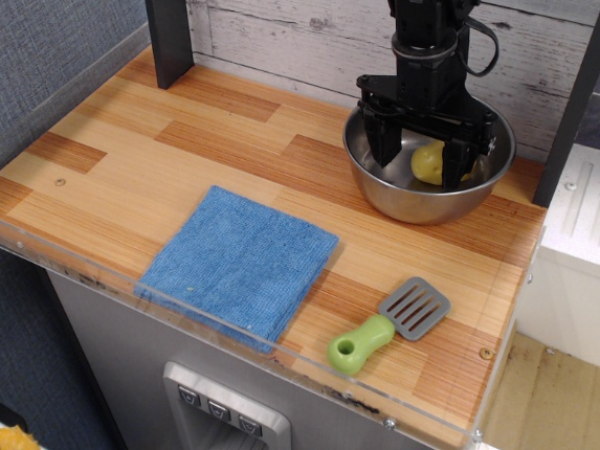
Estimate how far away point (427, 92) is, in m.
0.407
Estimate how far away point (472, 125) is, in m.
0.418
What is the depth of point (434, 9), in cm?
36.5
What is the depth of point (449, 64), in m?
0.407
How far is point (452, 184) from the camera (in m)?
0.444
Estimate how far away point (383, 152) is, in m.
0.473
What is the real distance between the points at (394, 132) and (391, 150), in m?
0.015
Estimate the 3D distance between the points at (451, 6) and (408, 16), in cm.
2.6
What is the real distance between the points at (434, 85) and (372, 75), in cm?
6.3
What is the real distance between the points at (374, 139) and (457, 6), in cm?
12.5
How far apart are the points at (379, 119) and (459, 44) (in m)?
0.074
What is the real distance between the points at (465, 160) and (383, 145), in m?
0.067
